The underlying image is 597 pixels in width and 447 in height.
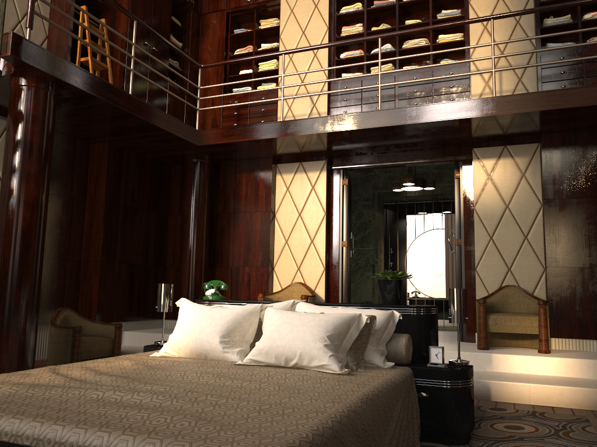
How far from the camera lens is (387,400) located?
77.8 inches

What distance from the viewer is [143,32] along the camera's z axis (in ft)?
18.1

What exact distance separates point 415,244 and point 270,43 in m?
3.21

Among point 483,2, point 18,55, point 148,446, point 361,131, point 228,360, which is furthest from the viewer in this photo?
point 483,2

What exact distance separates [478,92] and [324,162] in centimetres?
169

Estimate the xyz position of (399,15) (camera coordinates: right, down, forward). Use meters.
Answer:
(1.11, -2.29, 5.69)

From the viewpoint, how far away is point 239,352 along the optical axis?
8.07 ft

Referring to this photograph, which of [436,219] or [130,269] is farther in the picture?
[436,219]

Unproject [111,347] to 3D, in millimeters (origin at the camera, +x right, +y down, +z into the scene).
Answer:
(-1611, 1065, 4443)

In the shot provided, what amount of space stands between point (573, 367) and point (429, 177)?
11.1ft

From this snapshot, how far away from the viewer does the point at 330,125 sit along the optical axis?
4811 mm

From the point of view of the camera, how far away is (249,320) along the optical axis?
100 inches

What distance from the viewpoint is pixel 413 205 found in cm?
709

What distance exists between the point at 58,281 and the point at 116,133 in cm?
153

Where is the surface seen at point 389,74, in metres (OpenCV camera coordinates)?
(0.97, -1.59, 5.52)

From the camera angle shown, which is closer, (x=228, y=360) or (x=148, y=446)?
(x=148, y=446)

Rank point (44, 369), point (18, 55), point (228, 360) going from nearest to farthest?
1. point (44, 369)
2. point (228, 360)
3. point (18, 55)

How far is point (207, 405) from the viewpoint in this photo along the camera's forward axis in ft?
5.01

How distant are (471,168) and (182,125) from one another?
2889 millimetres

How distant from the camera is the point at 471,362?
4.09 m

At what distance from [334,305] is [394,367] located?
66 cm

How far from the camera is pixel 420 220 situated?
703cm

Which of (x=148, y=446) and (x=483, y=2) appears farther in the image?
(x=483, y=2)
